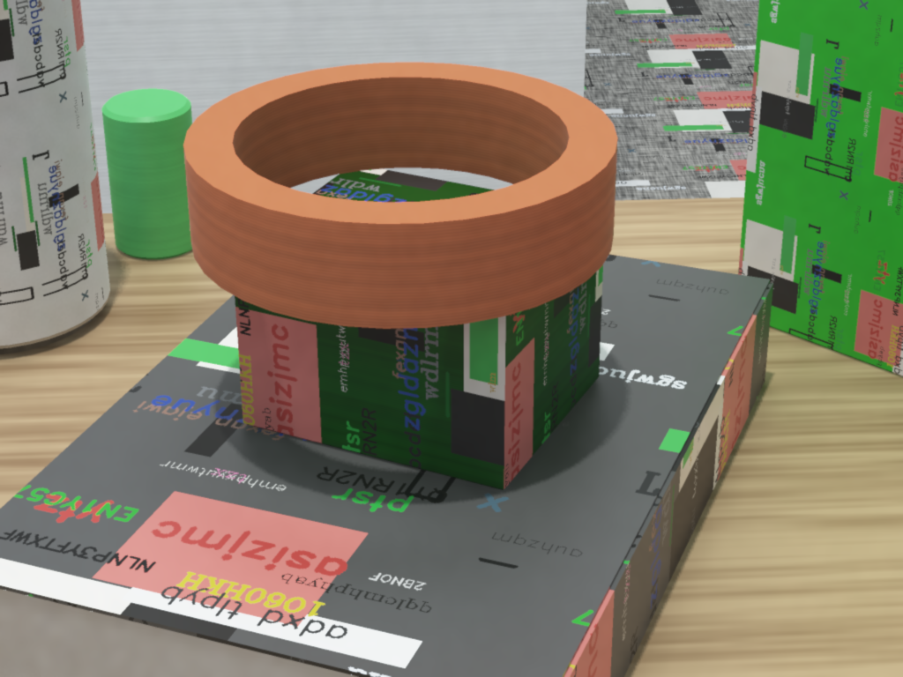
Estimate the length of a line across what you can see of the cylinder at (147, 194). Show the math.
Physical span ≈ 5.5 cm
Edge pixels: (147, 89), (147, 258)
Span in the image = 258 − 89 = 169 px
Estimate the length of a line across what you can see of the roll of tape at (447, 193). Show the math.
Physical span ≈ 9.4 cm
Edge pixels: (187, 201), (615, 189)
Span in the image = √((615 − 187)² + (201 − 189)²) = 428 px
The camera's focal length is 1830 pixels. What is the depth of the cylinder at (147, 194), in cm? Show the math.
Distance = focal length × physical span / span in the image = 1830 × 5.5 / 169 = 59.6 cm
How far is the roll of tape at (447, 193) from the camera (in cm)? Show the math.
Distance = focal length × physical span / span in the image = 1830 × 9.4 / 428 = 40.2 cm
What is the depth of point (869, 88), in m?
0.497
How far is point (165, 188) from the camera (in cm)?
58.3
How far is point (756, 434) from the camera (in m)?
0.496
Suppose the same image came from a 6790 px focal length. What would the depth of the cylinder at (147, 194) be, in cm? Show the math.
Distance = focal length × physical span / span in the image = 6790 × 5.5 / 169 = 221.0 cm
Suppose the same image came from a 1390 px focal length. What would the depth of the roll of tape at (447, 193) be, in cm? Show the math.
Distance = focal length × physical span / span in the image = 1390 × 9.4 / 428 = 30.5 cm
